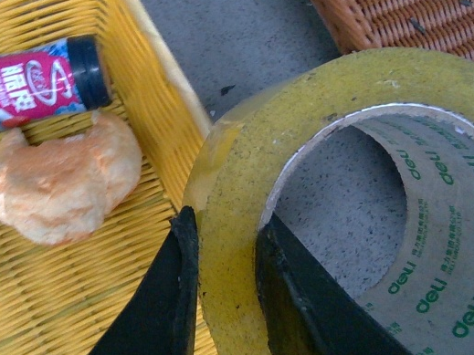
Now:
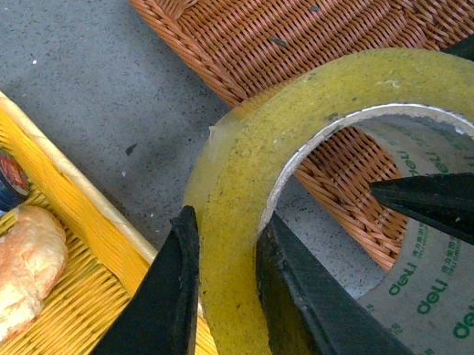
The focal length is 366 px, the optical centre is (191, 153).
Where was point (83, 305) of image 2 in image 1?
[136, 236]
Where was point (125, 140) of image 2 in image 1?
[223, 79]
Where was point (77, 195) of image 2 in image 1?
[178, 114]
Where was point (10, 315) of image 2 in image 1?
[73, 219]
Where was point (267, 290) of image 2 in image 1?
on the gripper
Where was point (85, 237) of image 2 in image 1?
[159, 165]
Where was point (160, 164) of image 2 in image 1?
hidden
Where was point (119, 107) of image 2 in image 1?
[225, 41]
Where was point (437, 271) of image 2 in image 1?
moved
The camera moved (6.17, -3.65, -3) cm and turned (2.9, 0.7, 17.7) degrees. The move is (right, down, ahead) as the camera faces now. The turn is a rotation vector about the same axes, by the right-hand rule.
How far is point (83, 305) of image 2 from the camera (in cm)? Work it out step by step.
In image 1: (136, 236)
Lens distortion: small
Without the rotation = (136, 236) rotated by (-2.9, -0.7, -17.7) degrees = (162, 269)
Shift in x = 162 - 83 = 79 px
Pixels from centre = 162 - 191 = -29 px
Depth = (focal length * move right - pixels from centre * move ahead) / shift = (366 * 6.17 - (-29) * (-3)) / 79 = (2258.22 - 87) / 79 = 2171.22 / 79 = 27.5 cm
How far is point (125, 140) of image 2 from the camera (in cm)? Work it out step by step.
In image 1: (223, 79)
Lens distortion: small
Without the rotation = (223, 79) rotated by (-2.9, -0.7, -17.7) degrees = (197, 92)
Shift in x = 197 - 125 = 72 px
Pixels from centre = 197 - 191 = 6 px
Depth = (focal length * move right - pixels from centre * move ahead) / shift = (366 * 6.17 - 6 * (-3)) / 72 = (2258.22 - (-18)) / 72 = 2276.22 / 72 = 31.6 cm
